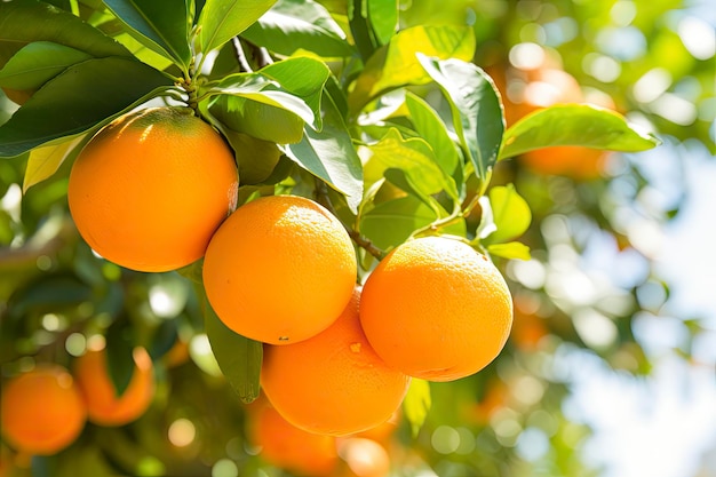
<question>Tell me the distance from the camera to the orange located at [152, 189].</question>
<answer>about 54.9 centimeters</answer>
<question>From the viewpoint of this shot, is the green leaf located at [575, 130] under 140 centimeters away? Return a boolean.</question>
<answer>true</answer>
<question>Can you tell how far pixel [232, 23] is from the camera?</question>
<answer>about 57.1 centimeters</answer>
